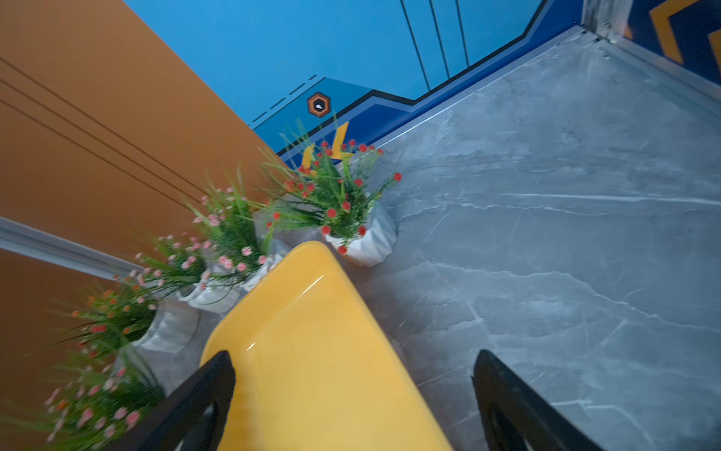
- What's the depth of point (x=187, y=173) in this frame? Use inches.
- About 21.9 inches.
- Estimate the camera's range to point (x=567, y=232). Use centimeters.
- About 27.5 centimeters.
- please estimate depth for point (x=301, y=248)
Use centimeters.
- About 38.2 centimeters.
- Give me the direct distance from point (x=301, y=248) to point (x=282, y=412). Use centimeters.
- About 20.9 centimeters.
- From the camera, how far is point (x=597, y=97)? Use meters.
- About 0.327 meters.
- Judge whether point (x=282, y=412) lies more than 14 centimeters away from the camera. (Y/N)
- Y.
